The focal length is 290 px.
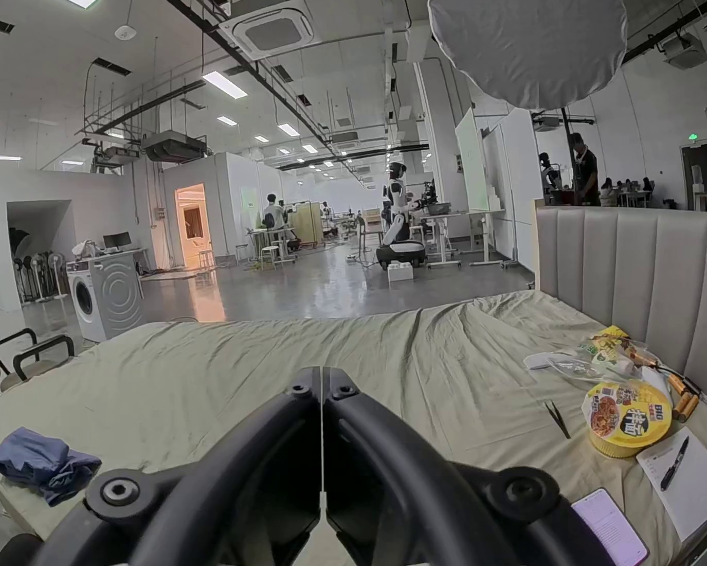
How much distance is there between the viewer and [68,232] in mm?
4581

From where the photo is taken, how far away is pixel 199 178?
6690mm

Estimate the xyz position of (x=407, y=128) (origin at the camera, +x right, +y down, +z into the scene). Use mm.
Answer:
(1499, -3960, 6846)

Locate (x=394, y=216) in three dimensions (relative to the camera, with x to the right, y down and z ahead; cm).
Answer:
(60.3, -93.9, 411.0)

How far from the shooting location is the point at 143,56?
3.824m

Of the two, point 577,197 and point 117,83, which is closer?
point 577,197

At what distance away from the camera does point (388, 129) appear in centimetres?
701.8

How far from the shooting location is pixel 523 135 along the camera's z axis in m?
2.351

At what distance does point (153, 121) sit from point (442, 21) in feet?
26.790

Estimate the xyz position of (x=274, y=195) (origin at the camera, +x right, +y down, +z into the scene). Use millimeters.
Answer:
(-1951, -2159, 6856)

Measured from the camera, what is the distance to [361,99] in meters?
7.518

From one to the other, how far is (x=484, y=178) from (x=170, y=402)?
4014 millimetres

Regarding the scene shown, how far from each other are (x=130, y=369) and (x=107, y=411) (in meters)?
0.272

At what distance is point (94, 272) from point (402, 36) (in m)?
7.340

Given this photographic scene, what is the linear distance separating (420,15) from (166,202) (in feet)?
26.388

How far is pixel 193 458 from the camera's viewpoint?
452 mm

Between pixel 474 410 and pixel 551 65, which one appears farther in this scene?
pixel 551 65

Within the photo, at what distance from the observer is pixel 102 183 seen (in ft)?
17.558

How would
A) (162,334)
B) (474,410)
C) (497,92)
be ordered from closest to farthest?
(474,410) < (497,92) < (162,334)

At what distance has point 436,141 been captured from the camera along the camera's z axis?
17.844ft

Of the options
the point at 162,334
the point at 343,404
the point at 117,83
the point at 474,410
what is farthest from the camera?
the point at 117,83

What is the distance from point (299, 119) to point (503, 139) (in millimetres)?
5571

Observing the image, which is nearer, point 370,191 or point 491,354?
point 491,354
